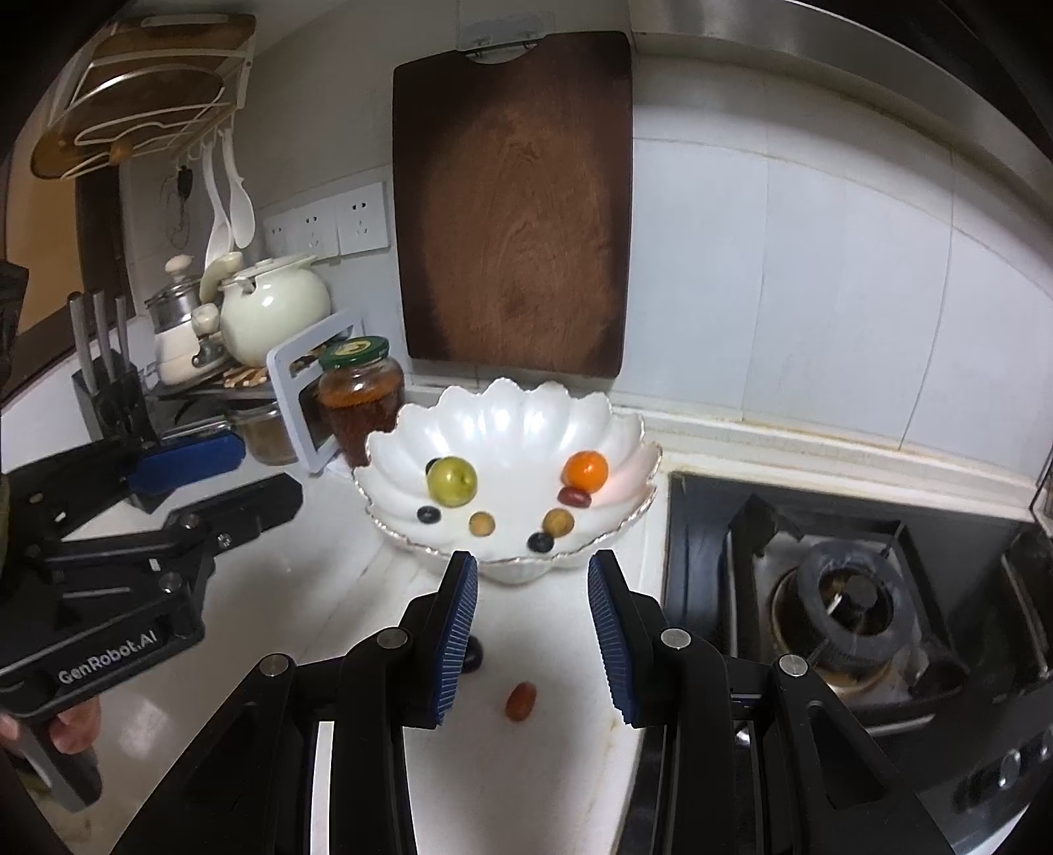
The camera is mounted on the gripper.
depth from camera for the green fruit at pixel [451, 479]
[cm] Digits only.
37.1
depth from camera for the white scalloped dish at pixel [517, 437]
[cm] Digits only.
47.9
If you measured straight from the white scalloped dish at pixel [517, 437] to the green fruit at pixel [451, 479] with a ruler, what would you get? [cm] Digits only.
12.9
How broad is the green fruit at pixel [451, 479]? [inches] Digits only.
1.9
